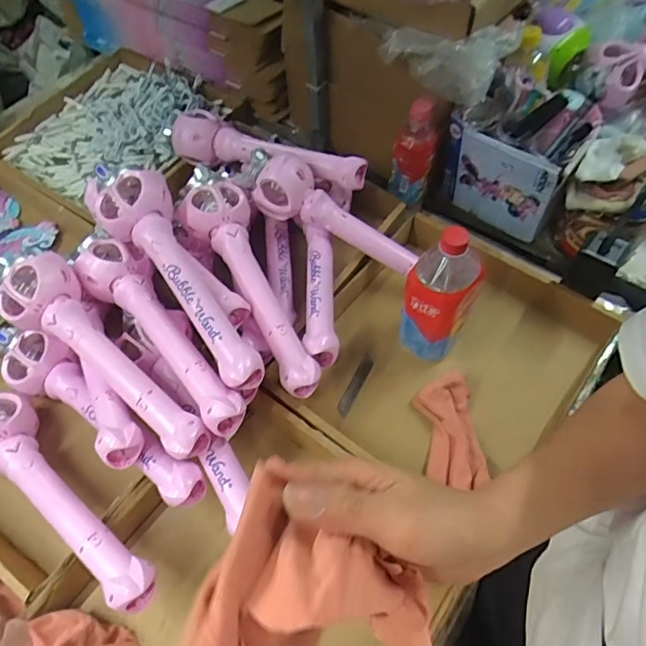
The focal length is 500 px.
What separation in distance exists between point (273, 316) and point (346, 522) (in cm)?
41.7

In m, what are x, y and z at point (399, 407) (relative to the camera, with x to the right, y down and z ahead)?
(0.103, 0.114, 0.672)

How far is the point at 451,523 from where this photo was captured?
0.803 ft

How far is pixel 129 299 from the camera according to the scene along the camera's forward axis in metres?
0.650

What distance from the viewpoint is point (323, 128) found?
915 millimetres

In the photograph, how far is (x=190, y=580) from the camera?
574 mm

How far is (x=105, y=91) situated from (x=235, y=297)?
0.677 meters

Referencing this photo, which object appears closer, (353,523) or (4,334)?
(353,523)

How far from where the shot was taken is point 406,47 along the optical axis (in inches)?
26.40

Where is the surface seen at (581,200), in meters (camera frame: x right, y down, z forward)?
(0.373, -0.177, 0.717)

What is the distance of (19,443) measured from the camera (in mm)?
592

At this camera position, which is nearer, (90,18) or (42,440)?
(42,440)

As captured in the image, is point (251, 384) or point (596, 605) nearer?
point (596, 605)

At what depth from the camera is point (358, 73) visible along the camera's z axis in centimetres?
74.9

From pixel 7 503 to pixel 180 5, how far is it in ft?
2.809

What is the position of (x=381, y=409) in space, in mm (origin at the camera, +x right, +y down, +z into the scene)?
(79, 117, 670)

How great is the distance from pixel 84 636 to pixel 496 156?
2.607 ft

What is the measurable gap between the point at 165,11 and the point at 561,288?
85.4 centimetres

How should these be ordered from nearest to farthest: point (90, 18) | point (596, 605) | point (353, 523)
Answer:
1. point (353, 523)
2. point (596, 605)
3. point (90, 18)

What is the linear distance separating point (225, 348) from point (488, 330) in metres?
0.383

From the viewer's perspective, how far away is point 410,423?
2.160 ft

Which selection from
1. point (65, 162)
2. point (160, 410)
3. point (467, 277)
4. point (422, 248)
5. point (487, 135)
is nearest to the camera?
point (160, 410)

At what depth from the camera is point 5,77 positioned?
1.717 meters
